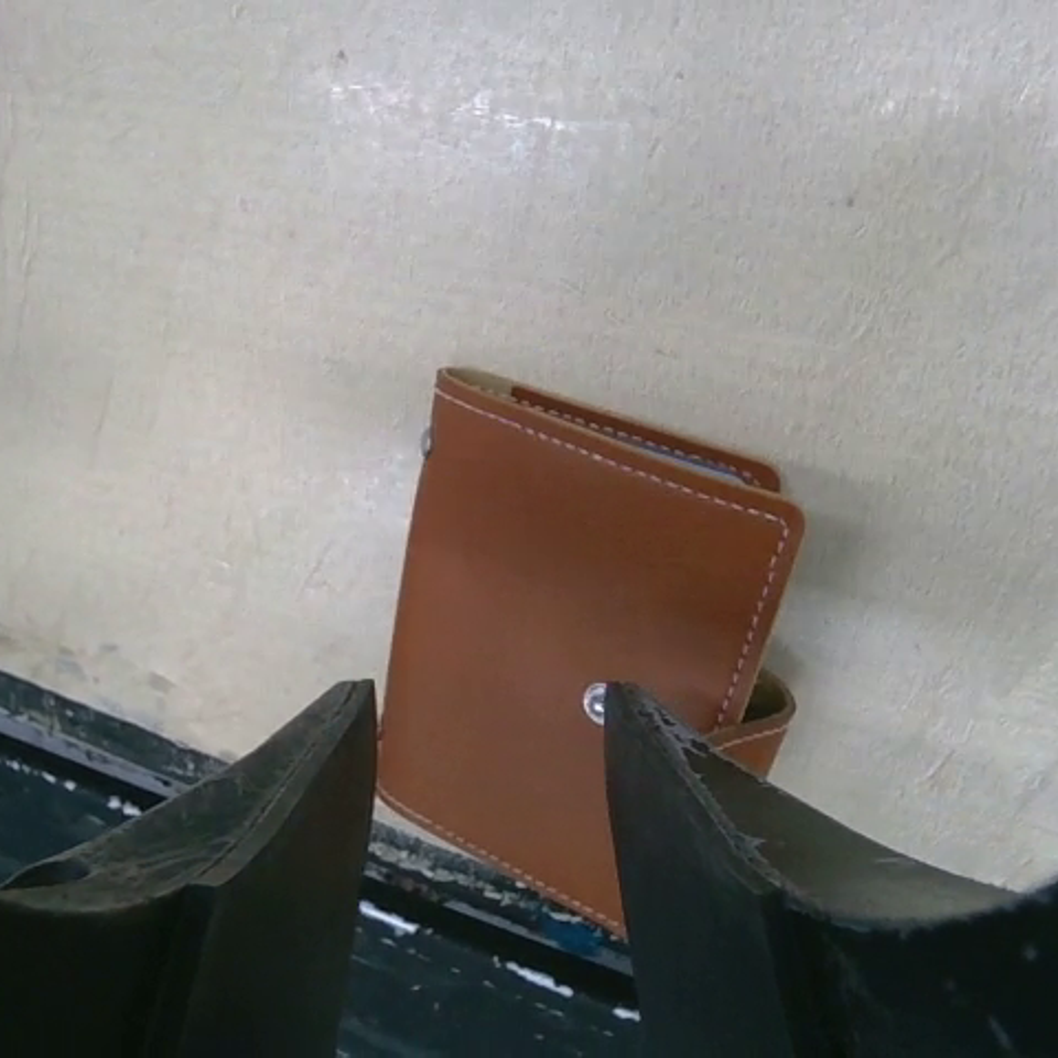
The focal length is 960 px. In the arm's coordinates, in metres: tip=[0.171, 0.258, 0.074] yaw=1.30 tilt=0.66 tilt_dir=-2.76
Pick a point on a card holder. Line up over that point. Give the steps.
Card holder: at (607, 534)
Where the gripper would land: (590, 609)
Offset right in the picture ~ 0.004 m
Offset up in the picture ~ 0.017 m
Picture right, in the arm's axes = (cos(yaw), sin(yaw)) = (cos(1.30), sin(1.30)) = (0.267, 0.964)
Picture up, in the arm's axes = (-sin(yaw), cos(yaw)) = (-0.964, 0.267)
Move = offset right * picture right + offset up * picture up = 0.004 * (0.267, 0.964) + 0.017 * (-0.964, 0.267) = (-0.015, 0.008) m
Target = tip + move = (0.171, 0.258) + (-0.015, 0.008) = (0.156, 0.266) m
Distance to move = sqrt((-0.015)**2 + 0.008**2) = 0.017 m
Lined up before moving (within 0.02 m)? 0.017 < 0.02, so yes
